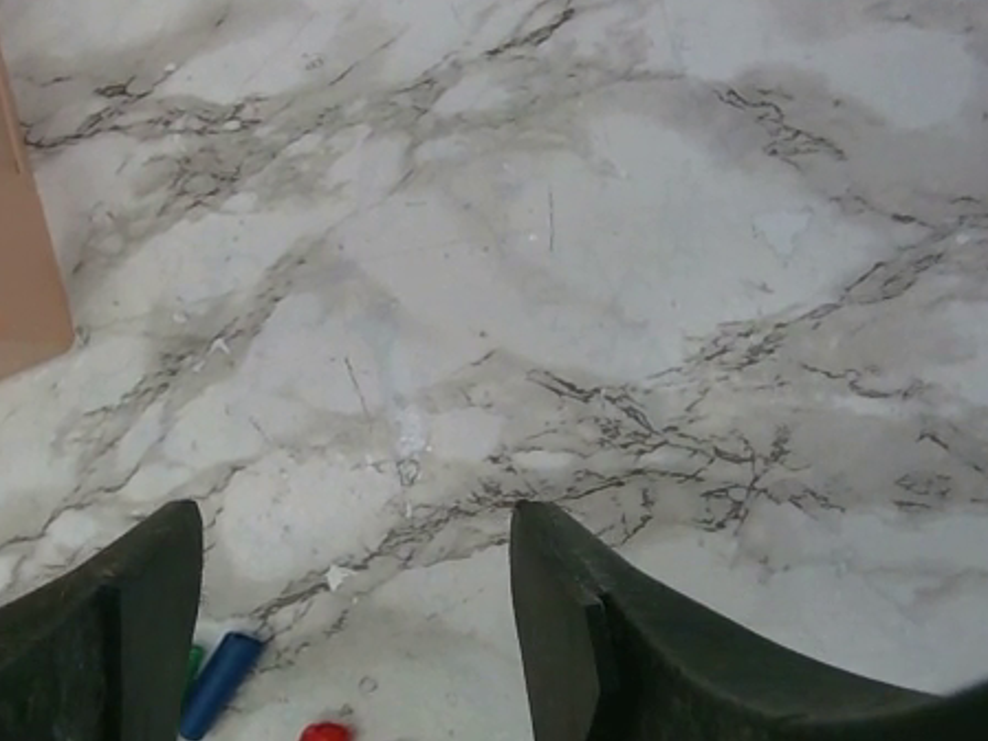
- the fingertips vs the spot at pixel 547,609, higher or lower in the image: higher
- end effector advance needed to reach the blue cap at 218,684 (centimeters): 3
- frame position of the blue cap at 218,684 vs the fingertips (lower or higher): lower
